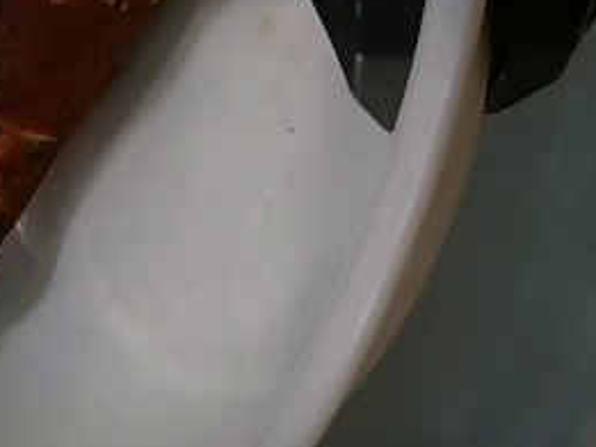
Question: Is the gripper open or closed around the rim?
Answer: Its two fingers are slightly apart, with the rim between them.

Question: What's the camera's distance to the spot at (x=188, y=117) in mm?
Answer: 133

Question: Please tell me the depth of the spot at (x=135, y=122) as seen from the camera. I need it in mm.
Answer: 138

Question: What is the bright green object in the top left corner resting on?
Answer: The object in the top left corner is reddish-brown, not bright green, and it seems to be resting on the white dish.

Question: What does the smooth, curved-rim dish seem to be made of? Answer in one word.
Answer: Plastic

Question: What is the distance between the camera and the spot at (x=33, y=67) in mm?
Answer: 126

